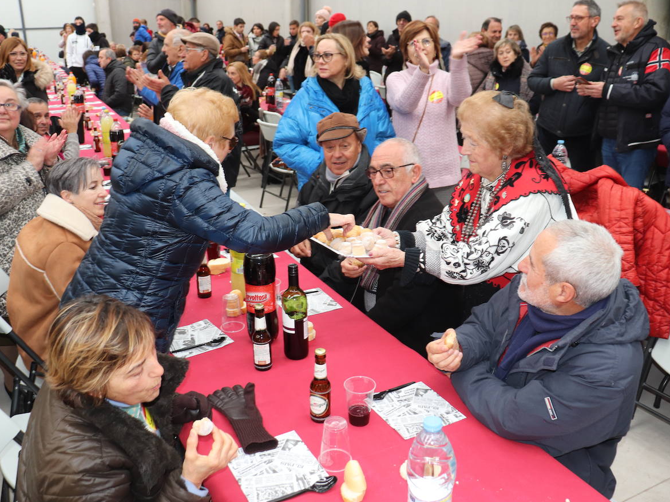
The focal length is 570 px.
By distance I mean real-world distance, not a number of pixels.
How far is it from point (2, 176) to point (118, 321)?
2104mm

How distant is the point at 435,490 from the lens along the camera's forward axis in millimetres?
1336

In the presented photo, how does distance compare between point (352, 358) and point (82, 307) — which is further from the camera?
point (352, 358)

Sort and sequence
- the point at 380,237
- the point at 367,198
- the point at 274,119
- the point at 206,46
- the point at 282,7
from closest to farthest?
1. the point at 380,237
2. the point at 367,198
3. the point at 206,46
4. the point at 274,119
5. the point at 282,7

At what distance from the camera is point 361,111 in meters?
3.99

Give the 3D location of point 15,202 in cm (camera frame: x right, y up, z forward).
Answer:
(-173, 26, 308)

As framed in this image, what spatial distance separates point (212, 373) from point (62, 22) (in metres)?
23.1

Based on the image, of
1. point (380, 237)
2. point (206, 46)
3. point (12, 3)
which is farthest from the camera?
point (12, 3)

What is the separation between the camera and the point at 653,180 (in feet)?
19.9

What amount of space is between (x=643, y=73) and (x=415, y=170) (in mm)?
3043

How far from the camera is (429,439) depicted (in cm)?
148

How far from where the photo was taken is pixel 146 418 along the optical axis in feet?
5.63

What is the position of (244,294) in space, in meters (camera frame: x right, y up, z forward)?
(-0.42, -0.20, 2.62)

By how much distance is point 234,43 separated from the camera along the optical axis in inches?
348

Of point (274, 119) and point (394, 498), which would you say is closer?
point (394, 498)

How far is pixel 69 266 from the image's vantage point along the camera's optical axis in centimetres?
246

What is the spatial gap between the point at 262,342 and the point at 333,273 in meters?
1.05

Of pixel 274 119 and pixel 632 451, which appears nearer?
pixel 632 451

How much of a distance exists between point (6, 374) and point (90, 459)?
208 centimetres

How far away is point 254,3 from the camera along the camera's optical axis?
18.0 m

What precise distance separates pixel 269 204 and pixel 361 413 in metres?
5.26

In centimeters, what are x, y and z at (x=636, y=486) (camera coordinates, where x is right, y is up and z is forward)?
(144, -112, 271)

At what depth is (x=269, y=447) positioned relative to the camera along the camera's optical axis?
167cm
